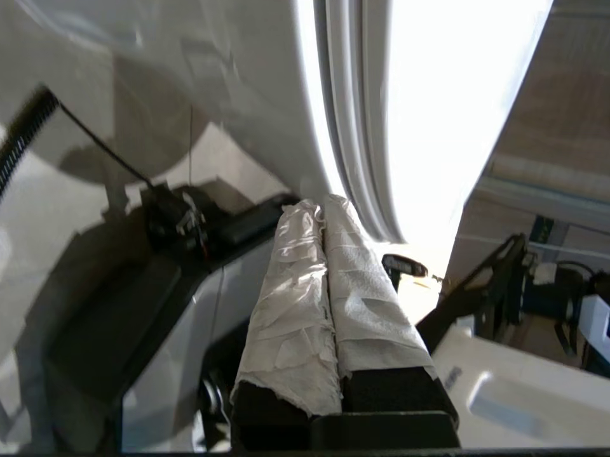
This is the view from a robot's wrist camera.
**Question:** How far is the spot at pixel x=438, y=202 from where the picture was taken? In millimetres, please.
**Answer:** 318mm

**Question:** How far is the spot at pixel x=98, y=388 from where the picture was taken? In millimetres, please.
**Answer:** 425mm

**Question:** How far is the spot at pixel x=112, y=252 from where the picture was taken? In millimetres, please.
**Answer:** 603mm

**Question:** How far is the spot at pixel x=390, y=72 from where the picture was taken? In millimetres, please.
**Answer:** 184mm

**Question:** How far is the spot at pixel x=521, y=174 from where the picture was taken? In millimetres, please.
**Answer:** 1252mm

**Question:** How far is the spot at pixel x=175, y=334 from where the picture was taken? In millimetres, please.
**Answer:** 416mm

